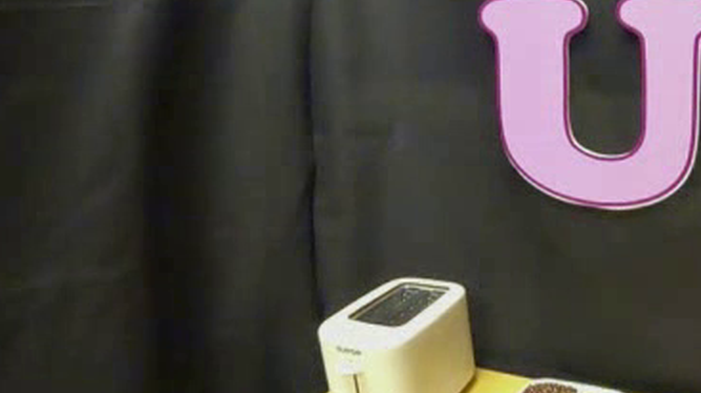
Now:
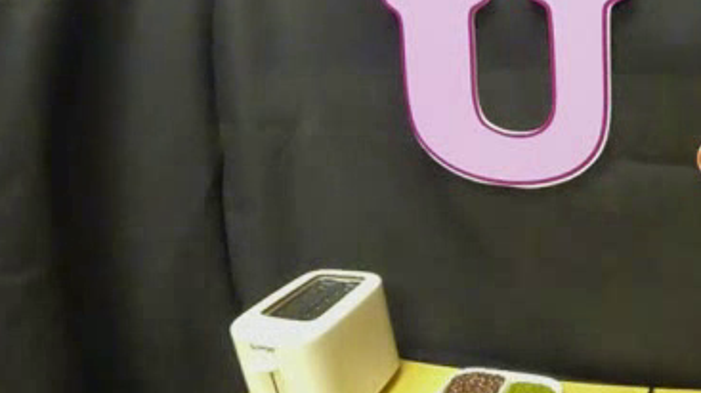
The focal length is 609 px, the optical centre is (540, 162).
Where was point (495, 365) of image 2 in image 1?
[569, 377]
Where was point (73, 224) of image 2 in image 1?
[165, 222]
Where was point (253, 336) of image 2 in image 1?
[339, 339]
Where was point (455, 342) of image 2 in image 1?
[532, 354]
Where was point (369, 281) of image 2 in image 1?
[453, 291]
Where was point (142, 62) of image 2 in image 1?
[240, 70]
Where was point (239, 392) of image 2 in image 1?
[319, 392]
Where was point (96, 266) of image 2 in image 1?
[184, 263]
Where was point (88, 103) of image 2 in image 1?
[186, 108]
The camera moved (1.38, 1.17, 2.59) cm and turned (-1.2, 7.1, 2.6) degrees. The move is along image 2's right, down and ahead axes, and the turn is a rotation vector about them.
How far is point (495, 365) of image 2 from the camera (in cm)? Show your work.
Same point in image 1: (569, 377)
Lens distortion: too large to triangulate
Depth by eye ≈ 70.7 cm
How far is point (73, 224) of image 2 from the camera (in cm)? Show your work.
Same point in image 1: (165, 222)
Lens distortion: too large to triangulate
Depth by eye ≈ 56.3 cm
